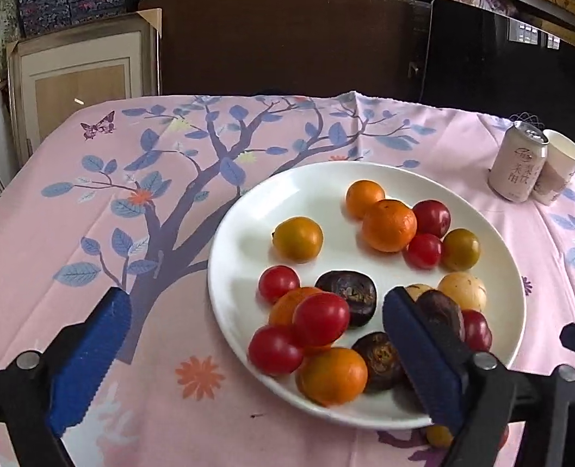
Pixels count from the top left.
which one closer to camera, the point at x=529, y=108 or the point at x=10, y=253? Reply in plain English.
Depth-wise, of the point at x=529, y=108 and the point at x=10, y=253, the nearer is the point at x=10, y=253.
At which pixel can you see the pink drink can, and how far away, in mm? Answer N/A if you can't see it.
x=517, y=162, 330 mm
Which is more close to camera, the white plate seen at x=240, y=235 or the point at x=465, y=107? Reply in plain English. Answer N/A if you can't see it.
Comparing how far the white plate seen at x=240, y=235 and the point at x=465, y=107 are from the camera, the nearer is the white plate seen at x=240, y=235.
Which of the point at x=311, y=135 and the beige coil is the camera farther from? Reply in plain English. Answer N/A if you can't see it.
N/A
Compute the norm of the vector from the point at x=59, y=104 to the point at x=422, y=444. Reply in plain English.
The direct distance between the point at x=59, y=104 and the point at x=422, y=444 works out to 1296 mm.
